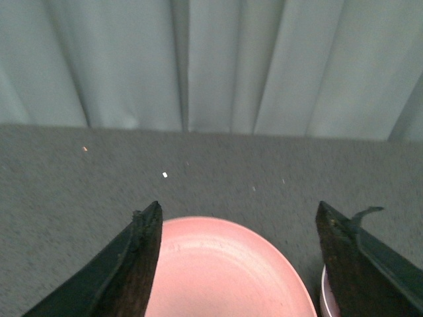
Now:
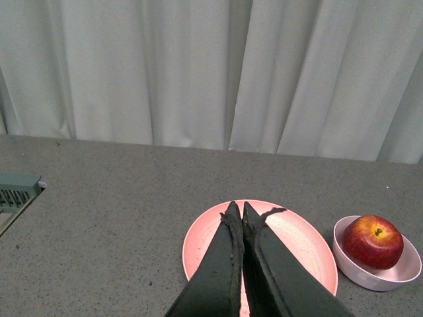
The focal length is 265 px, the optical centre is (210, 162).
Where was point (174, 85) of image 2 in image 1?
[98, 41]
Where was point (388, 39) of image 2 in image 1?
out of view
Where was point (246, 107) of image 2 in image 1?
[205, 72]
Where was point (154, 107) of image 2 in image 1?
[79, 75]
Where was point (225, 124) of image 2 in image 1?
[180, 96]
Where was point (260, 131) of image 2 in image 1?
[228, 105]
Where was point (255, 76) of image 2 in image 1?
[212, 21]
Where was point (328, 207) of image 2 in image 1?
hidden
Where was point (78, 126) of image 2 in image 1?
out of view
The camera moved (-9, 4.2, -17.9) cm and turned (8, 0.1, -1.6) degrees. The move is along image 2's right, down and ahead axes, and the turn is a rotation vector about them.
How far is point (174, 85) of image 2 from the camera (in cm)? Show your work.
In image 1: (98, 41)
Lens distortion: small
With the camera's turn undone = (98, 41) rotated by (-8, -0.1, 1.6) degrees = (106, 80)
Shift in x = 106 - 174 = -68 px
Pixels from centre = 106 - 210 = -104 px
Depth = (focal length * move right - pixels from centre * move ahead) / shift = (265 * (-9) - (-104) * (-17.9)) / (-68) = (-2385 - 1861.6) / (-68) = -4246.6 / (-68) = 62.5 cm
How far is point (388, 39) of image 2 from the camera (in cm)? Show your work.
In image 1: out of view, so can't triangulate
Depth by eye ~ 53.7 cm
